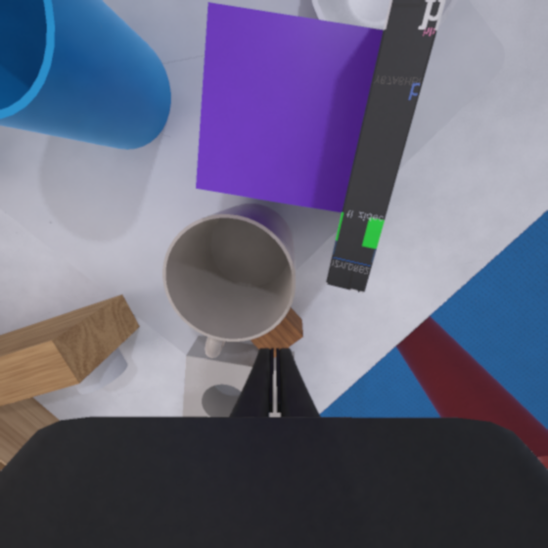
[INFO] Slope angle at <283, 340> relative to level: 0°
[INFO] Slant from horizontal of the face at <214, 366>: 1°
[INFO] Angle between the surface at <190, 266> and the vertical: 0°
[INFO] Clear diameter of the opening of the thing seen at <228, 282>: 69 mm
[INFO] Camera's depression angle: 72°
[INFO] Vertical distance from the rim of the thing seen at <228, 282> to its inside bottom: 86 mm
